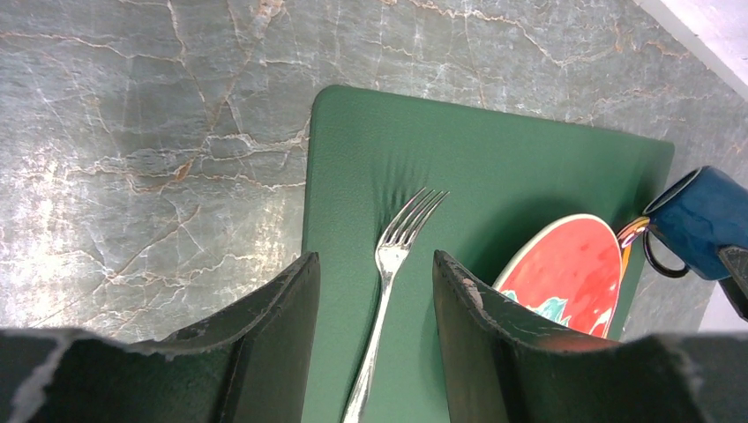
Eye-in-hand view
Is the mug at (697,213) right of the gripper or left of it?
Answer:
Right.
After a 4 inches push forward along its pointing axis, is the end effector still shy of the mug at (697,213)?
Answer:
Yes.
